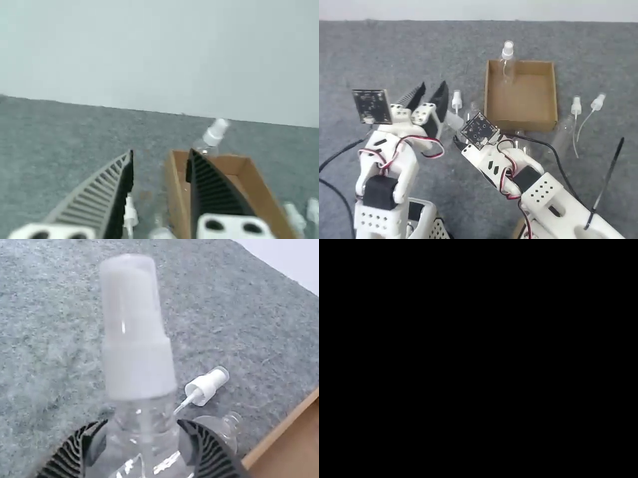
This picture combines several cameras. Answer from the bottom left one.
distance to the surface at (94, 414) minus distance to the surface at (121, 453) - 12 cm
the surface at (24, 393) camera depth - 23 cm
the surface at (11, 380) vs the surface at (167, 477) depth delta - 13 cm
Euclidean distance the surface at (24, 393) to the surface at (121, 453) - 16 cm
the surface at (79, 434) distance from viewpoint - 11 cm
estimated depth of the surface at (188, 448) - 11 cm
